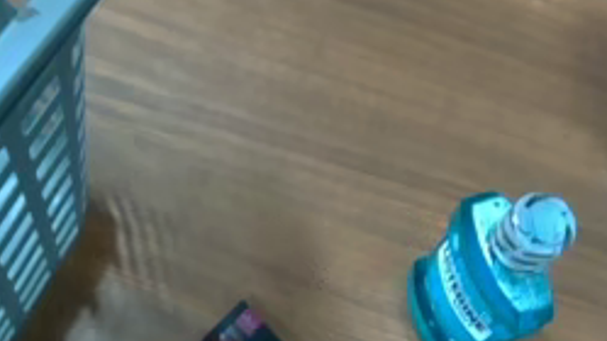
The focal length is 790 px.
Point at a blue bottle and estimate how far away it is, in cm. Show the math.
Location: (483, 305)
Edge pixels: (453, 216), (533, 332)
Apparent size = sqrt((533 - 453)^2 + (332 - 216)^2) = 141 px
Actual size ≈ 7.1 cm
Distance = focal length * actual size / apparent size = 790 * 7.1 / 141 = 39.8 cm
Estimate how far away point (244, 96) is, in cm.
57.5
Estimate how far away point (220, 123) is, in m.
0.562
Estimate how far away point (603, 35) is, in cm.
64.8
